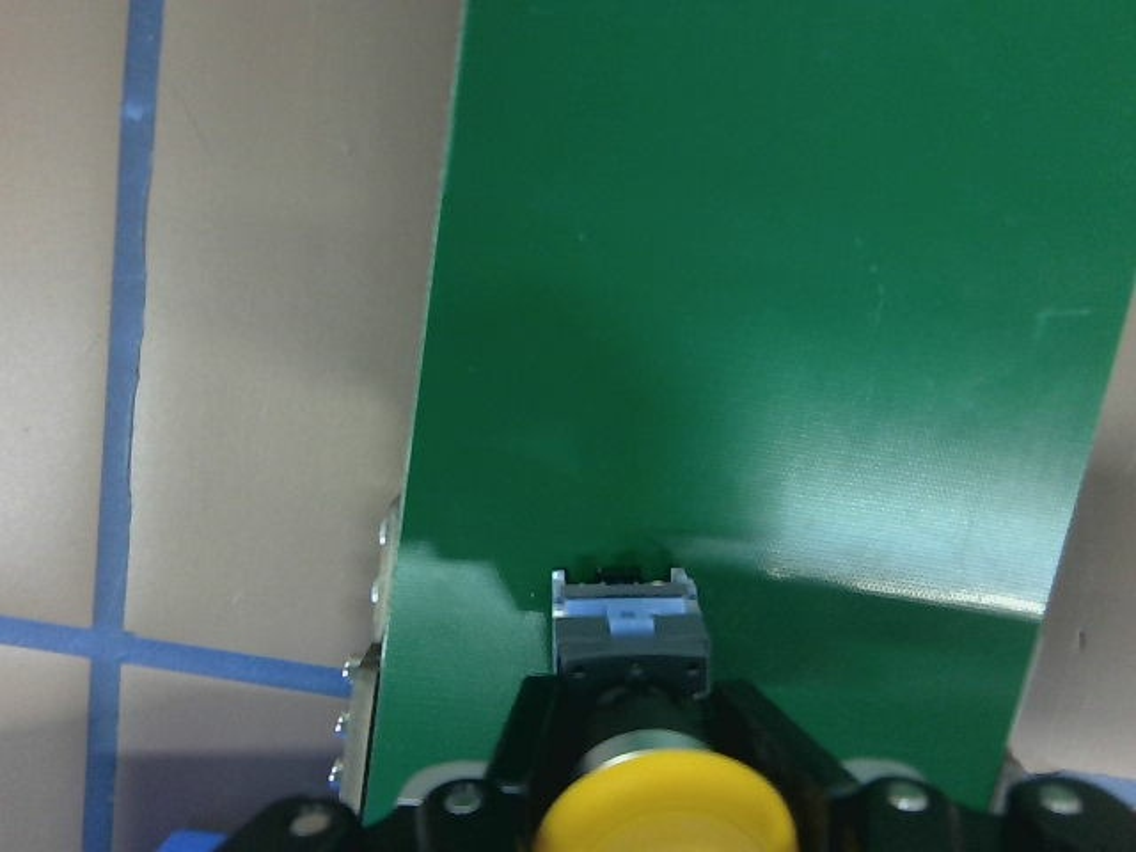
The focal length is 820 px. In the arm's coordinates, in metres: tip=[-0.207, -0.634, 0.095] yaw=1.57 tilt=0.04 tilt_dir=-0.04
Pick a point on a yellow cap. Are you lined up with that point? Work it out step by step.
Yellow cap: at (661, 799)
Spot straight below the gripper: (627, 656)
Gap right in the image ~ 0.001 m
Gap up in the image ~ 0.013 m, ignoring height (the point only appears below the landing spot because of the viewpoint)
Image right, in the arm's axes = (cos(yaw), sin(yaw)) = (cos(1.57), sin(1.57)) = (0.001, 1.000)
Image up, in the arm's axes = (-sin(yaw), cos(yaw)) = (-1.000, 0.001)
Move = gap right * image right + gap up * image up = 0.001 * (0.001, 1.000) + 0.013 * (-1.000, 0.001) = (-0.013, 0.001) m
Target = tip + move = (-0.207, -0.634) + (-0.013, 0.001) = (-0.220, -0.633) m
Length of the move = sqrt((-0.013)**2 + 0.001**2) = 0.013 m
Lined up (within 0.02 m)? 0.013 < 0.02, so yes
